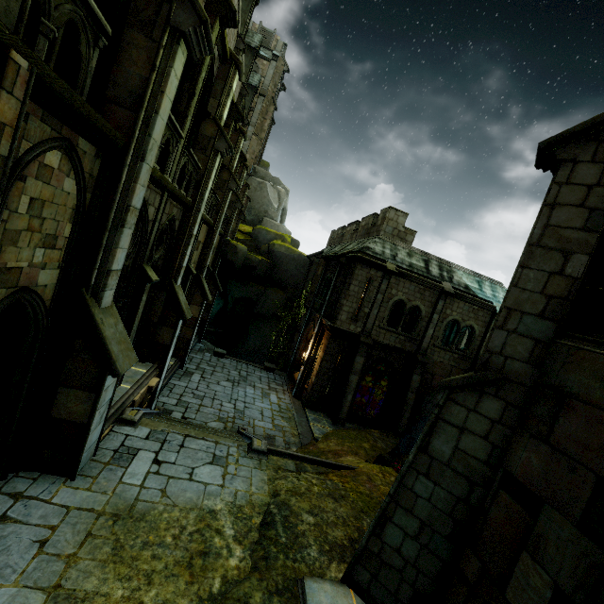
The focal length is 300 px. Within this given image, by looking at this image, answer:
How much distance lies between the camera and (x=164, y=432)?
28.3 feet

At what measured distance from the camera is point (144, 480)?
6.77 meters

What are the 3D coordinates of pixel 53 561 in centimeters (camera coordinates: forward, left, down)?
(471, 388, 404)

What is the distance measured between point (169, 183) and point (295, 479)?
8953mm

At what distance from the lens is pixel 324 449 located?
1362 centimetres

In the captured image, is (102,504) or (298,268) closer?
(102,504)

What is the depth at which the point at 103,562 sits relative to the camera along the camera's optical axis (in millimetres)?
4918

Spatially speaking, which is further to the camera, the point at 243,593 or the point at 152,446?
the point at 152,446

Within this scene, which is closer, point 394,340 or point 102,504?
point 102,504

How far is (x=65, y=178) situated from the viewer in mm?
4711

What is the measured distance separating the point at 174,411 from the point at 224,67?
14.0 meters

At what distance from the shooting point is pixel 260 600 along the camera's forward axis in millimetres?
5062

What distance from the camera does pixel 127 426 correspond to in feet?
27.3

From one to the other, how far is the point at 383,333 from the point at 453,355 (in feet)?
16.0

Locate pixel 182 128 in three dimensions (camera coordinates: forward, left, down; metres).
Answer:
(8.49, 3.36, -4.87)

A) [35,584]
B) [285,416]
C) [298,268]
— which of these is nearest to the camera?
[35,584]

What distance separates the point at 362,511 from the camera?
25.4 feet

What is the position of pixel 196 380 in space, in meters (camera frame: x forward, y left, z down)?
(17.30, 6.03, 4.51)

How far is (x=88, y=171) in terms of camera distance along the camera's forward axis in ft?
17.0

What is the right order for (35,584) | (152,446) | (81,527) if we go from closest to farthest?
(35,584), (81,527), (152,446)

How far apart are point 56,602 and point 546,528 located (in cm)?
671

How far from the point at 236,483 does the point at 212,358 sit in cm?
1493

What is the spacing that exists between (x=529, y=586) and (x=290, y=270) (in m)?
27.2
